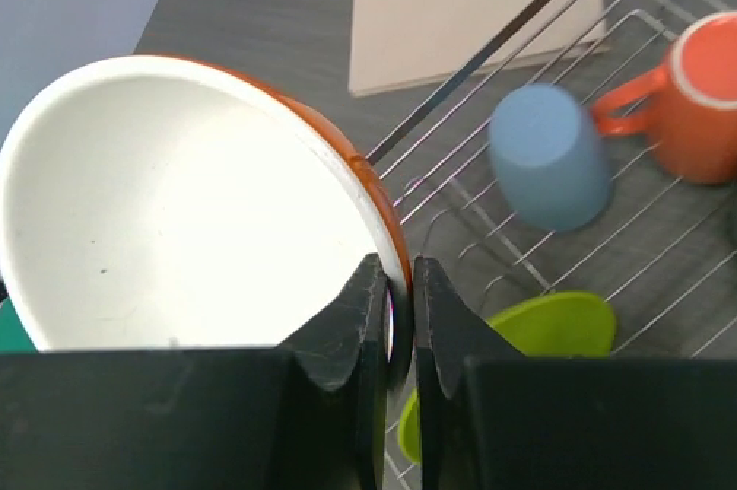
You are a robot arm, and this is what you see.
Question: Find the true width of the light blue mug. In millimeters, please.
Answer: approx. 66 mm

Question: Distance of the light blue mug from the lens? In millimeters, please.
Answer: approx. 316 mm

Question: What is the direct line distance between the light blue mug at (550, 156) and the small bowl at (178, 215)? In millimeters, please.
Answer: approx. 210 mm

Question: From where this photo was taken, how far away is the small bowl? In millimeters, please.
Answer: approx. 166 mm

